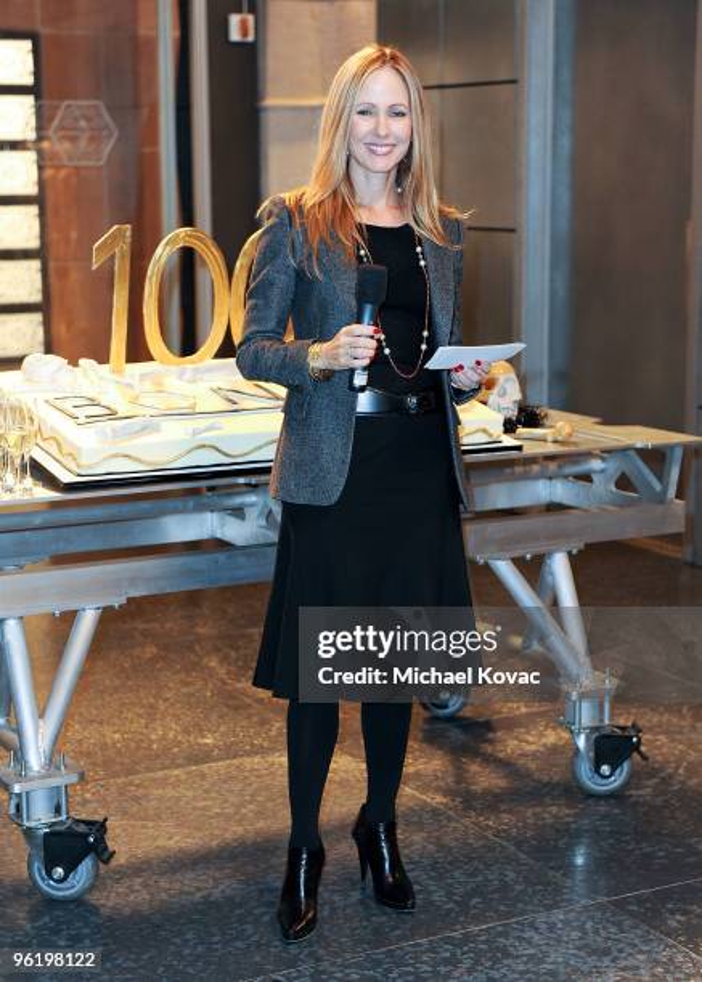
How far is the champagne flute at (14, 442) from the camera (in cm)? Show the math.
Opposite edges: (9, 399), (9, 496)
True span ≈ 19.7 cm
Span in the image = 496 - 399 = 97 px
Focal length ≈ 1670 px
Distance = focal length · true span / span in the image = 1670 · 19.7 / 97 = 339.2 cm
